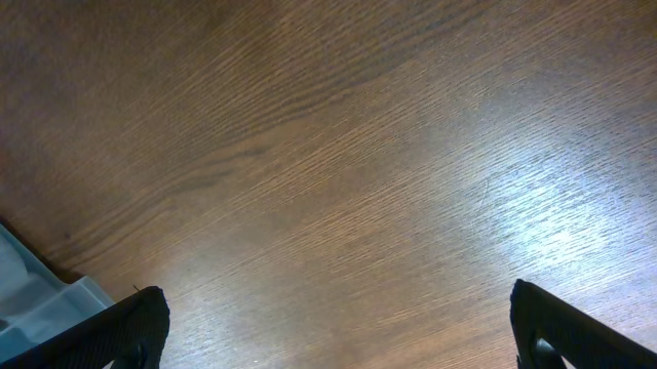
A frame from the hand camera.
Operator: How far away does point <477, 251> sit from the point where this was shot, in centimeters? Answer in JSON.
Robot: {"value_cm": 26}
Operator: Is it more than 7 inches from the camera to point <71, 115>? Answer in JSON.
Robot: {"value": true}
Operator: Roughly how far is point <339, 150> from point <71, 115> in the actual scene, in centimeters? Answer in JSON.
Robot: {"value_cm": 21}
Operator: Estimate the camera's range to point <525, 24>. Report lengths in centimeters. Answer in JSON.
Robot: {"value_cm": 20}
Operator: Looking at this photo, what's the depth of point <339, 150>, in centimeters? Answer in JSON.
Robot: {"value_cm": 24}
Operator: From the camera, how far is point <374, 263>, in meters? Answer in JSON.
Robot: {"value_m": 0.28}
